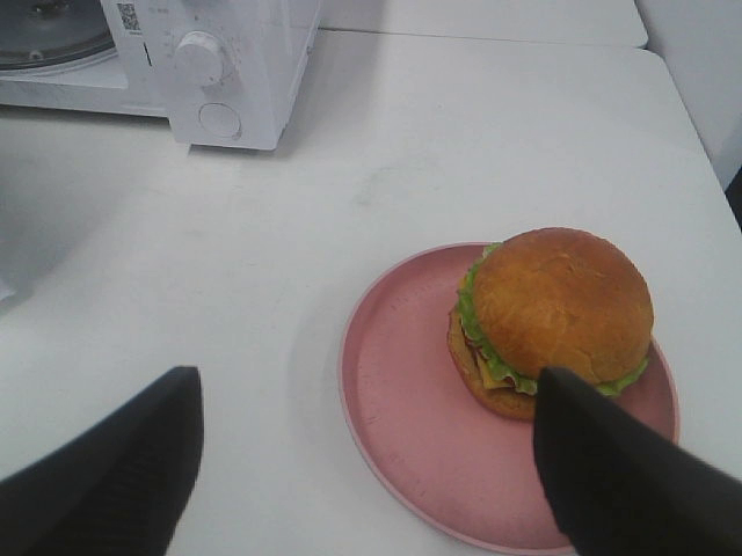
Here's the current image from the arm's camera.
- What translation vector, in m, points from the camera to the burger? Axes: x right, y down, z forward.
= (0.099, 0.022, 0.316)
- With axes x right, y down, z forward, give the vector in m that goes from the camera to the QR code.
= (-0.183, -0.178, 0.441)
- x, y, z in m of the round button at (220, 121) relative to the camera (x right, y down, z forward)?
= (-0.130, -0.116, 0.502)
